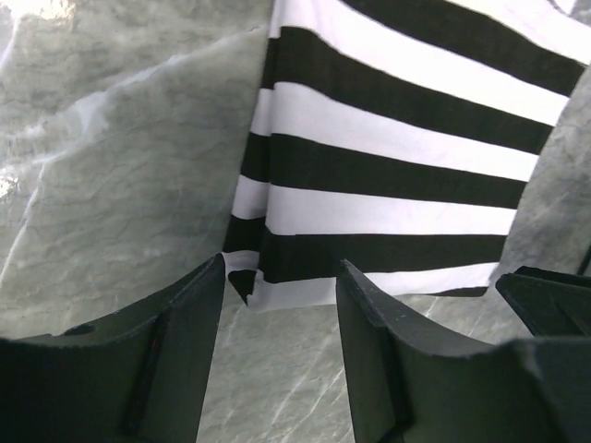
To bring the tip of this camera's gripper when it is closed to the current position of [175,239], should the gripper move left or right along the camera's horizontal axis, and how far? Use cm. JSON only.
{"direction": "left", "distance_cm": 4.7}

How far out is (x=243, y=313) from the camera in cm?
19.5

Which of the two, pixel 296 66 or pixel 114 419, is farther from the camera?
pixel 296 66

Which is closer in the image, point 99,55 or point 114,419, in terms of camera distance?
point 114,419

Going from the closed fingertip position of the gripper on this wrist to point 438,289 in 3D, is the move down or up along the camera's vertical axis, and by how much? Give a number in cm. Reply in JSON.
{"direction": "down", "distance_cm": 2.5}

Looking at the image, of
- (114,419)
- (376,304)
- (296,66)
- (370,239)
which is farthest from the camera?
(370,239)

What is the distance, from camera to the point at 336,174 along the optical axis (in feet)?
0.567

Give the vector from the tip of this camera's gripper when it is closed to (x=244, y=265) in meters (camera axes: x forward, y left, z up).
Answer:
(0.028, 0.019, -0.003)

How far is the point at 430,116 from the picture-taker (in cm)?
19.1

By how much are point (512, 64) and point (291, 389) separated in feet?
0.777

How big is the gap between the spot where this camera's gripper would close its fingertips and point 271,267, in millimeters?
24

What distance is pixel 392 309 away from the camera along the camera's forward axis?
0.092 m

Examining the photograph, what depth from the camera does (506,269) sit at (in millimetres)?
312

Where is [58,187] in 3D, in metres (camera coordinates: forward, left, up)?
(0.134, 0.088, 0.013)

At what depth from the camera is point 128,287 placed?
160mm

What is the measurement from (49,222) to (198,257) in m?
0.061

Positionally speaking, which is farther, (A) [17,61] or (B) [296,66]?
(B) [296,66]

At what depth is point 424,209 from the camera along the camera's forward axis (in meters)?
0.208

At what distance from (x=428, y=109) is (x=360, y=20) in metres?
0.060

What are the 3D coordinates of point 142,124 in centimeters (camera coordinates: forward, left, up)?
(14.0, 5.9, 3.9)

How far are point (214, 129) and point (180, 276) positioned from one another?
2.75 inches

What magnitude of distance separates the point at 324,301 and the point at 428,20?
5.83 inches

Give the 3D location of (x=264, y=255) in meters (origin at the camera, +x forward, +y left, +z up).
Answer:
(0.170, 0.014, -0.015)

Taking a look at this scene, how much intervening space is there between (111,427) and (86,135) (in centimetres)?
10.6

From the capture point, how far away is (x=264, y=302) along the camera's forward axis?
0.585 feet

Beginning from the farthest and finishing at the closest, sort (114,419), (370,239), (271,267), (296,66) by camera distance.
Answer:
(370,239) → (271,267) → (296,66) → (114,419)

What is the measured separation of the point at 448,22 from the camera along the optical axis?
0.571 ft
